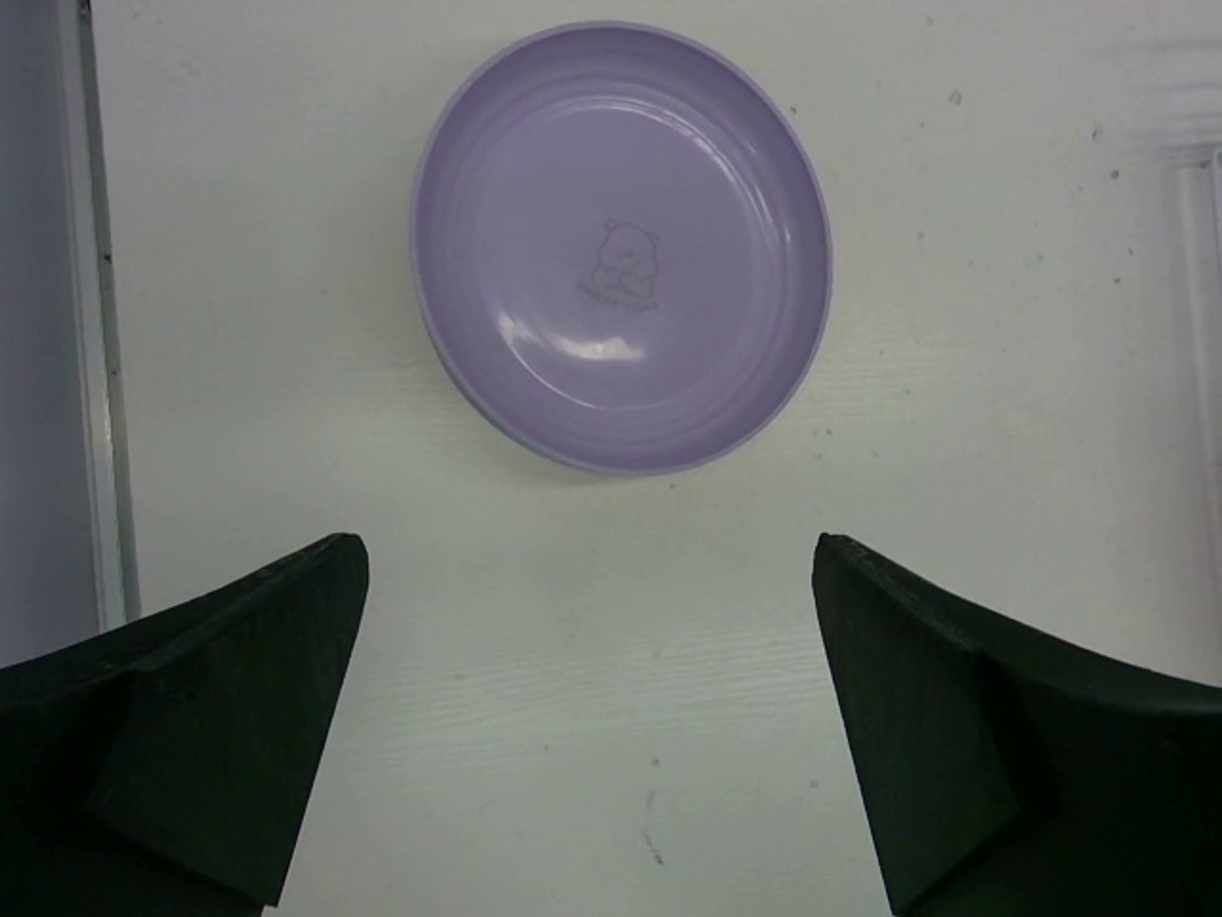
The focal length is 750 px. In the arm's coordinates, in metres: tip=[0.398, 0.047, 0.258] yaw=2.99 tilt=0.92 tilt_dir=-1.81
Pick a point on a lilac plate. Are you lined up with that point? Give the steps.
Lilac plate: pixel (621, 243)
Spot straight below the gripper: (554, 515)
Offset right in the image ~ 0.031 m
Offset up in the image ~ 0.134 m
Image right, in the arm's axes = (cos(yaw), sin(yaw)) = (cos(2.99), sin(2.99)) = (-0.989, 0.151)
Image up, in the arm's axes = (-sin(yaw), cos(yaw)) = (-0.151, -0.989)
Move = offset right * image right + offset up * image up = 0.031 * (-0.989, 0.151) + 0.134 * (-0.151, -0.989) = (-0.051, -0.128) m
Goal = tip + move = (0.398, 0.047) + (-0.051, -0.128) = (0.347, -0.081) m
Length of the move = sqrt((-0.051)**2 + (-0.128)**2) = 0.138 m
Lined up (within 0.02 m)? 0.138 >= 0.02, so no
